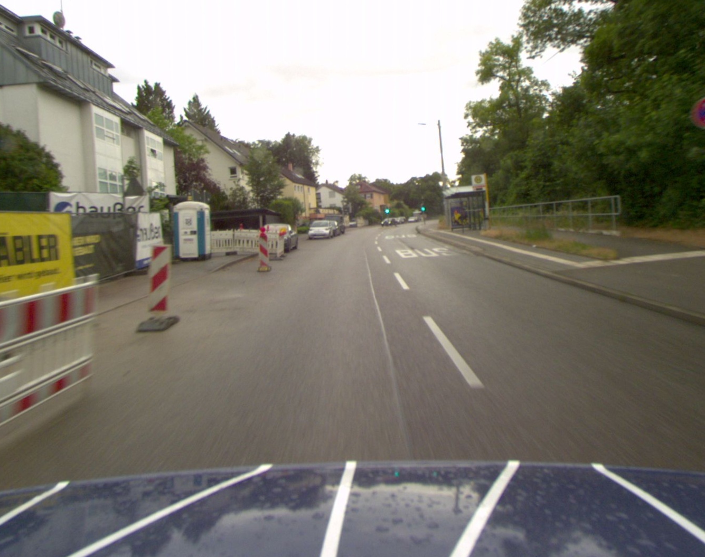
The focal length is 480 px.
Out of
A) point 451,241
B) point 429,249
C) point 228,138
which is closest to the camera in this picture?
point 429,249

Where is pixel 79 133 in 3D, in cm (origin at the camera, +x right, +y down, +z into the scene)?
(-1402, -742, 2386)

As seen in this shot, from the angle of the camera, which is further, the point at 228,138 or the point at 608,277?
the point at 228,138

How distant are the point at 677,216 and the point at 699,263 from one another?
6513mm

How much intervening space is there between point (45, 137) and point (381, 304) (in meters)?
19.9

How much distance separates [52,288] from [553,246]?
14444 mm

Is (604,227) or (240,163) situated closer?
(604,227)

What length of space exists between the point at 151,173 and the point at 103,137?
19.9 ft

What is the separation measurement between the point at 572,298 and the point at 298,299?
17.9ft

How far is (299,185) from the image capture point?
77.0 m

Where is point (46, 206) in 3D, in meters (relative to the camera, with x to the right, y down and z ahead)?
(-11.14, -2.66, 17.22)

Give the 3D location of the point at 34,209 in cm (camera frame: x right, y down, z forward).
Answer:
(-1160, -253, 1727)

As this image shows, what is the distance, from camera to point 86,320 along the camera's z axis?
450cm

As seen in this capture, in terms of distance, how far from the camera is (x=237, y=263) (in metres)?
18.1

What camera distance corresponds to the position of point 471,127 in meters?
46.8

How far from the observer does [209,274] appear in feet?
50.6

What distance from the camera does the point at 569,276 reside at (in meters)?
10.9

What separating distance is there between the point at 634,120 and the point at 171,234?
17966 mm

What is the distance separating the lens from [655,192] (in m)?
17.6

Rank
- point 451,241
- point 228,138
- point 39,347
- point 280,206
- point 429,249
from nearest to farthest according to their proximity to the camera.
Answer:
point 39,347 < point 429,249 < point 451,241 < point 280,206 < point 228,138

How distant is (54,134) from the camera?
2182 cm

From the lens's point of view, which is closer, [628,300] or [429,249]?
[628,300]

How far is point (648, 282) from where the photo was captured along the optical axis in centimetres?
936
